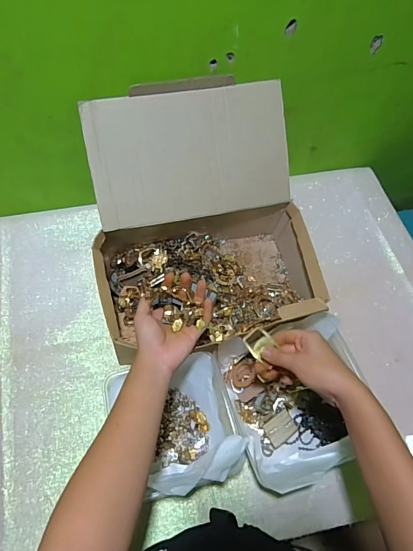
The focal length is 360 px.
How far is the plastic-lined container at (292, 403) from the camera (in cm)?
51.9
